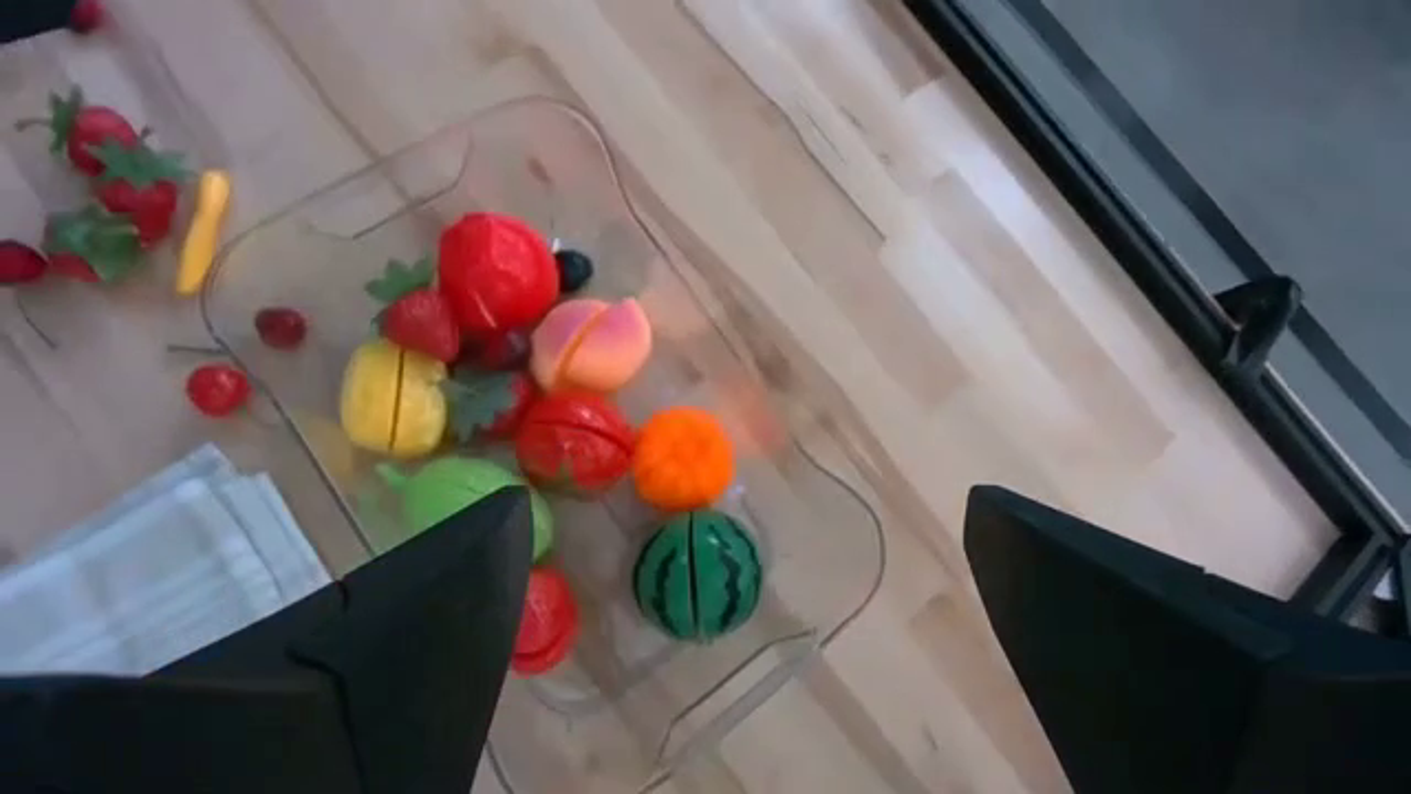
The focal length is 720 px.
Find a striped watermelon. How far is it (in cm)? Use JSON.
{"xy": [697, 574], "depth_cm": 31.5}
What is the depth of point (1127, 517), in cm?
42.9
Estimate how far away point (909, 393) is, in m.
0.421
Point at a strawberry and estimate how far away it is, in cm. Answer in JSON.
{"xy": [413, 320], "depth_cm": 32.4}
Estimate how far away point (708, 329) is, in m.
0.407
